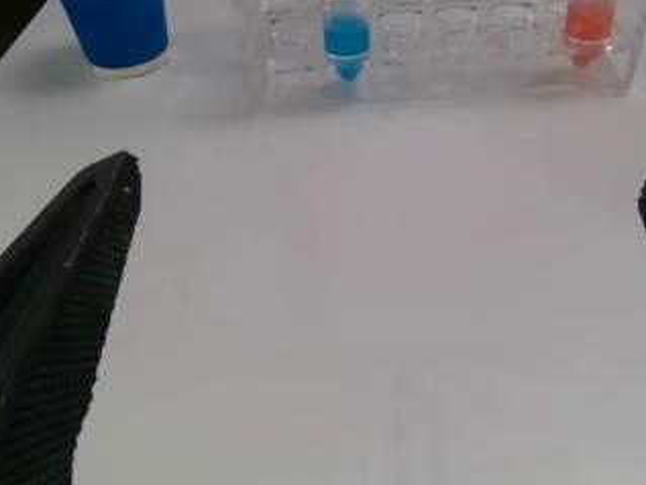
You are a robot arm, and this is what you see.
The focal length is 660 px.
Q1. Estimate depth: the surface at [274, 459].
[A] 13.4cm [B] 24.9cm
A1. [B]

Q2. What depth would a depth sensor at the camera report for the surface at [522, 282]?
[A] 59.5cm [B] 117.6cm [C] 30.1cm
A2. [C]

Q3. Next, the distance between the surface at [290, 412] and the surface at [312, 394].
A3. 1.2cm

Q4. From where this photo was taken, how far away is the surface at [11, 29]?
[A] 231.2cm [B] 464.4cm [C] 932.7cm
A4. [A]

